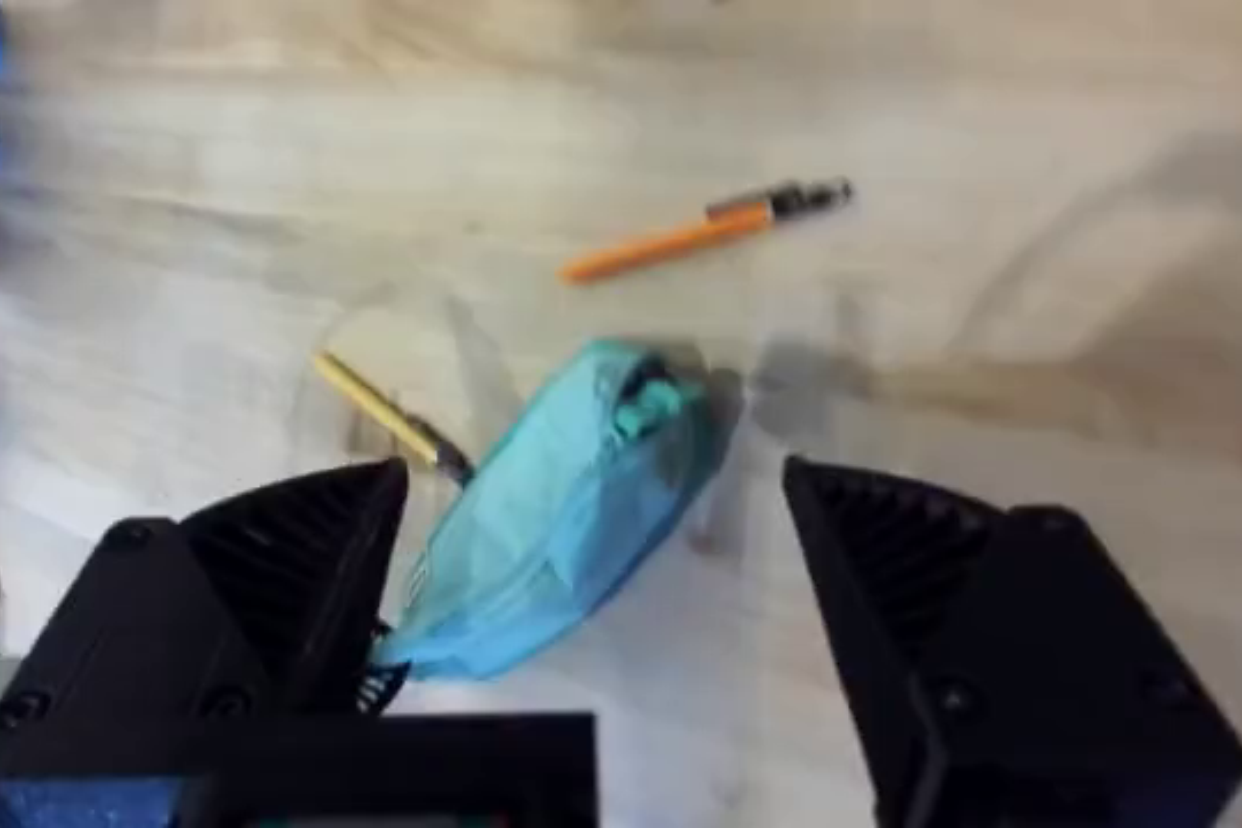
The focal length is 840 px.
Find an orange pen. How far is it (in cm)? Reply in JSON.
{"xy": [748, 215], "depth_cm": 37.2}
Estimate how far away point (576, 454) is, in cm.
35.0
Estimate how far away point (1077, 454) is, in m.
0.324
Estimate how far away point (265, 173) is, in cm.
53.7
